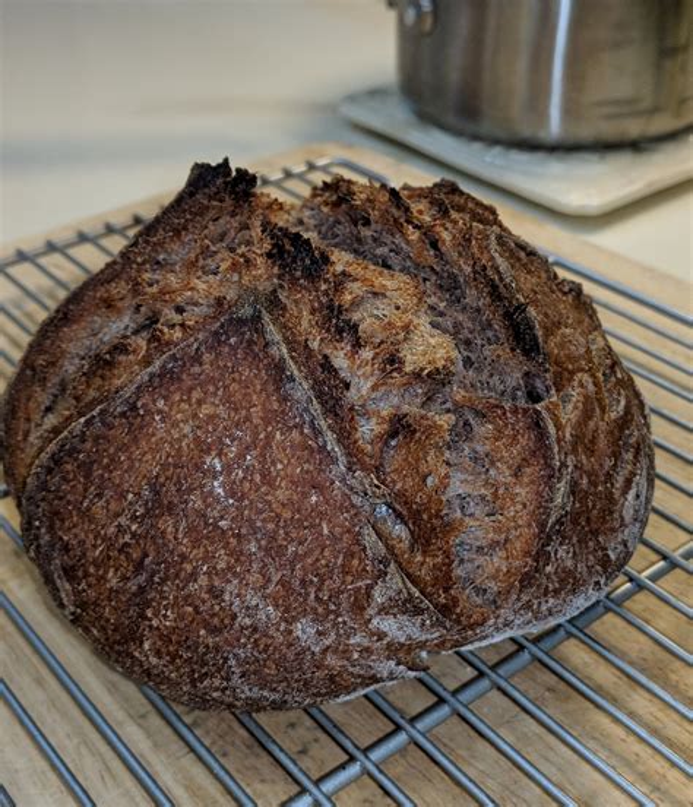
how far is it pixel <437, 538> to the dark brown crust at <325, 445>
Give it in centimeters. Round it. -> 5 cm
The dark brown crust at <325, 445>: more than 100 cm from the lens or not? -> no
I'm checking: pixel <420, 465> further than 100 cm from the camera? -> no
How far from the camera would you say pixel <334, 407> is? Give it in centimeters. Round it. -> 59 cm
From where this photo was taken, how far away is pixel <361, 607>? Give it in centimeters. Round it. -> 58 cm
